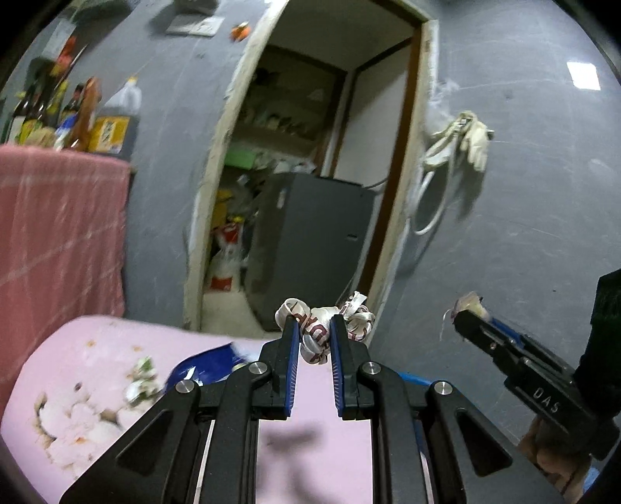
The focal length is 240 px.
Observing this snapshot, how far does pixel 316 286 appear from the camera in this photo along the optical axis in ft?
4.193

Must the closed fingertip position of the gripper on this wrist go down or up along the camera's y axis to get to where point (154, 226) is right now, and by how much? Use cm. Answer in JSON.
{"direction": "up", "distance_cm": 13.6}

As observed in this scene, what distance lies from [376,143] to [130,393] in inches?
62.88

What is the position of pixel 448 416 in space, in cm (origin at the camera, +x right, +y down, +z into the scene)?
(3.8, 4.4, 4.8)

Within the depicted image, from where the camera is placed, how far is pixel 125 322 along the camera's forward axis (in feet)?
0.890

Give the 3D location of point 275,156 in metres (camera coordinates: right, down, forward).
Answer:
(-0.305, -0.888, 1.847)

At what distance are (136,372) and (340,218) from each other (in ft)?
3.741

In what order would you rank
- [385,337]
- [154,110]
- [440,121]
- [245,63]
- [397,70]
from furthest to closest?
[397,70], [385,337], [440,121], [245,63], [154,110]

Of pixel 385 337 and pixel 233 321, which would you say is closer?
pixel 385 337

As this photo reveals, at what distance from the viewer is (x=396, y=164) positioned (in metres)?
0.918

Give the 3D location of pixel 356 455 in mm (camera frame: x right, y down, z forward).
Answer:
(45, 195, 178)

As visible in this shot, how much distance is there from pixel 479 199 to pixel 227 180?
59.24 inches

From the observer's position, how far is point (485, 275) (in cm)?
64.5

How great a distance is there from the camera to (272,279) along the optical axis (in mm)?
1161

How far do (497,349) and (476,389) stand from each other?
0.739 m

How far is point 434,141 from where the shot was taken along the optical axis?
2.433ft

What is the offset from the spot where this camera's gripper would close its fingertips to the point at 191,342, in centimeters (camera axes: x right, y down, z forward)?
(-17.5, 8.3, 17.1)

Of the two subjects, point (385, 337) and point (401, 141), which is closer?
point (401, 141)

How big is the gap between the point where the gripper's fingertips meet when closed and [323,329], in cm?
1.1

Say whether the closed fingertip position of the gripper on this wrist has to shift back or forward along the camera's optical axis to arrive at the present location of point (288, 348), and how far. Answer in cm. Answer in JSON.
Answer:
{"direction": "back", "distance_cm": 4.0}

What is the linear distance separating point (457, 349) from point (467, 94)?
105.1 centimetres

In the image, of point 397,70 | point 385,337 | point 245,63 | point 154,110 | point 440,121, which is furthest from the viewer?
point 397,70

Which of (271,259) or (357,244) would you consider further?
(357,244)

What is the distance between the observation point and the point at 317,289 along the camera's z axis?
1285mm

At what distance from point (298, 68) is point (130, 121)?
1.867 metres

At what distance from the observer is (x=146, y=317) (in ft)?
2.061

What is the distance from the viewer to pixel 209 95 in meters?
0.515
